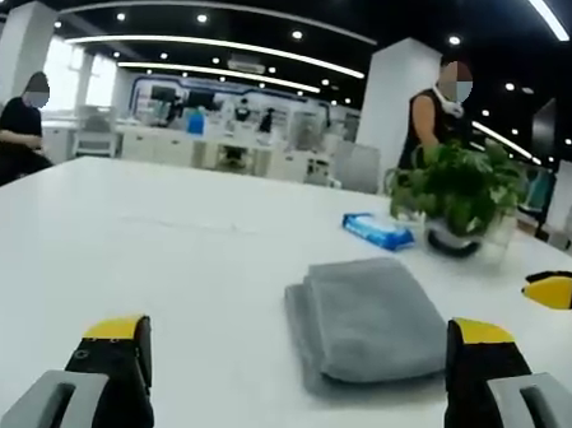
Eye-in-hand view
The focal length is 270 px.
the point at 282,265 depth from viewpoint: 43.6 cm
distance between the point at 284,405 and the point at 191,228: 38.7 cm
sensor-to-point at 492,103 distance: 393.5 cm
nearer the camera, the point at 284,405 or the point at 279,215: the point at 284,405
